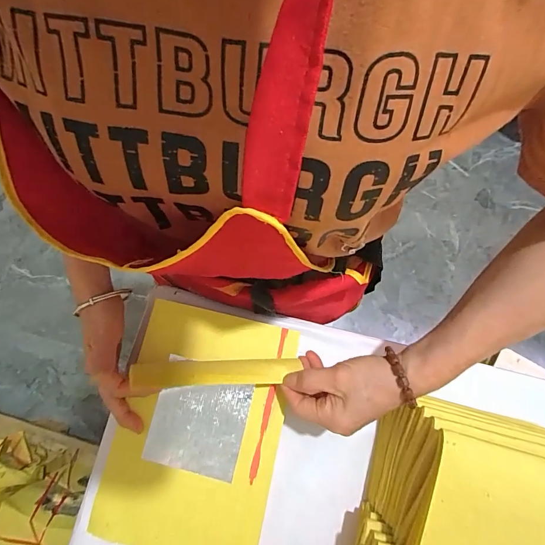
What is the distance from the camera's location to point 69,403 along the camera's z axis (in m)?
1.217

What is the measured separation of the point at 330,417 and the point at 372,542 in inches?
5.15

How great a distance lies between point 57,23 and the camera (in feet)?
0.439

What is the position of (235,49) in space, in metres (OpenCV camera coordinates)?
(-0.014, -0.083, 0.132)

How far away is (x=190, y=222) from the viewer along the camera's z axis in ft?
0.712

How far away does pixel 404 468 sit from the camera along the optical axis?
1.075ft

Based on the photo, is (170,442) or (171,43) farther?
(170,442)

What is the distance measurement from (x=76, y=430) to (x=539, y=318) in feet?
4.463

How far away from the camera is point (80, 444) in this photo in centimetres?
110.0

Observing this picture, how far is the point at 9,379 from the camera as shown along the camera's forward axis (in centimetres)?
120.8

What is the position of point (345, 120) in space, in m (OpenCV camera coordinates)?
(0.028, -0.059, 0.142)

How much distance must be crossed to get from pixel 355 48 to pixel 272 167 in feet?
0.168

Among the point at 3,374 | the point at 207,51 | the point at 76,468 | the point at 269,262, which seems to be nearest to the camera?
the point at 207,51

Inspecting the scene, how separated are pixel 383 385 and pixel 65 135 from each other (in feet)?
0.908

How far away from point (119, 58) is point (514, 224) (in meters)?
1.625

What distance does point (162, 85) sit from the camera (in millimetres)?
144

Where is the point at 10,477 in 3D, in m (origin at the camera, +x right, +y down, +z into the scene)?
(-0.619, 0.484, 0.801)

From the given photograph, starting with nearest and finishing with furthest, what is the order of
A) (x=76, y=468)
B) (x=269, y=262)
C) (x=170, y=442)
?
(x=269, y=262) < (x=170, y=442) < (x=76, y=468)

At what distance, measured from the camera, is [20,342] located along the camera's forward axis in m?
1.256

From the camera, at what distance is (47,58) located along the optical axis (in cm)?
14.1

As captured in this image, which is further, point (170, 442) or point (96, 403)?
point (96, 403)

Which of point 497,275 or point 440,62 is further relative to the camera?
point 497,275

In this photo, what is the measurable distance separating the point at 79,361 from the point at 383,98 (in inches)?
54.93
